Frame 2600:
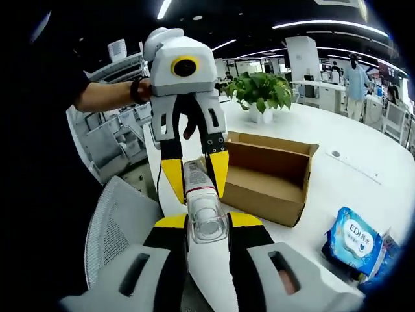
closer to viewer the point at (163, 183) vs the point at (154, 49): point at (154, 49)
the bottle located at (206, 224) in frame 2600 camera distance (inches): 3.2
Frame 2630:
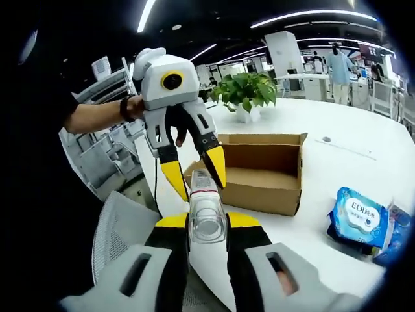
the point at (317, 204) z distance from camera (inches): 8.9
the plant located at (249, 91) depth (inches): 24.3
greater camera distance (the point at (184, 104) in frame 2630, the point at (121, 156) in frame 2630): point at (121, 156) in frame 2630
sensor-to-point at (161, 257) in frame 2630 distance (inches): 2.0
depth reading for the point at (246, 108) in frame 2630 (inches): 24.0
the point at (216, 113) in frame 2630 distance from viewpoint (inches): 45.4
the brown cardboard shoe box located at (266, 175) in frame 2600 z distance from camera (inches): 15.0
